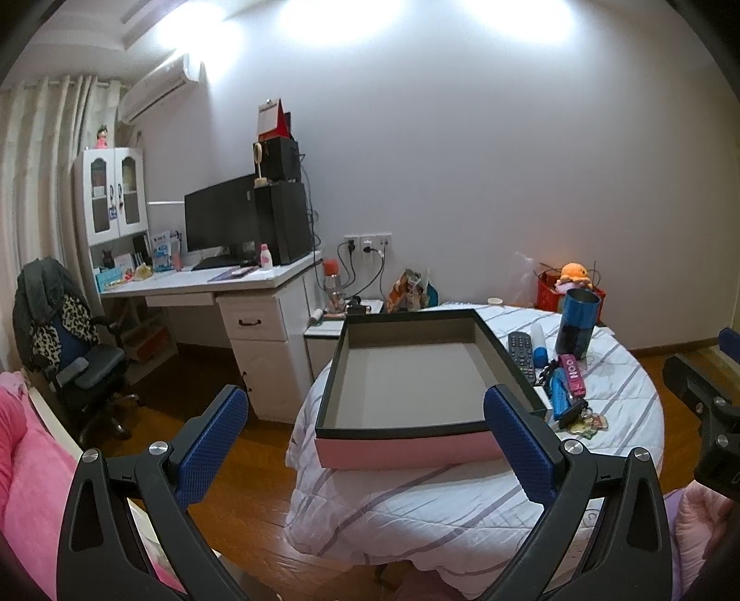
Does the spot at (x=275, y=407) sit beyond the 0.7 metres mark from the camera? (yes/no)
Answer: Yes.
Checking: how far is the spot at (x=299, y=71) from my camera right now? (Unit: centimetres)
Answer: About 112.6 centimetres.
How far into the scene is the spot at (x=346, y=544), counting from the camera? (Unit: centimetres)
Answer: Somewhere near 21.5 centimetres.
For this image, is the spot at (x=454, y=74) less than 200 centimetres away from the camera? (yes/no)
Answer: Yes.
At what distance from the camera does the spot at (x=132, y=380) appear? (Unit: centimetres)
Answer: It's roughly 155.0 centimetres from the lens.
